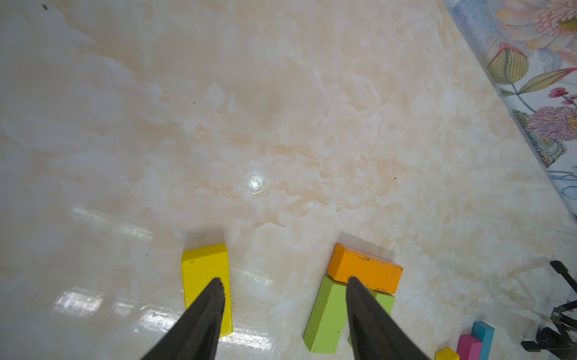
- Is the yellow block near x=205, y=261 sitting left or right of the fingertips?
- Left
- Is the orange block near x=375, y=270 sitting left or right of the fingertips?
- Right
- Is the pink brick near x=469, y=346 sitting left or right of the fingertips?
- Right
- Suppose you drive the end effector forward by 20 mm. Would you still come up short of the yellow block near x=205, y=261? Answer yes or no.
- Yes
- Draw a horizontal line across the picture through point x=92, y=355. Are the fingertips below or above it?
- Above
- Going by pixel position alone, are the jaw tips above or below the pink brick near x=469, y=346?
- Above
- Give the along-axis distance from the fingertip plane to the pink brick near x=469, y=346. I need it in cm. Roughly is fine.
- Approx. 9 cm
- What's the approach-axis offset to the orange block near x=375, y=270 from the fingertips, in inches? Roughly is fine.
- Approx. 3 in
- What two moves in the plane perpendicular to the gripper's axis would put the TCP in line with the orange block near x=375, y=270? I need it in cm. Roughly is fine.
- Right by 9 cm / down by 8 cm
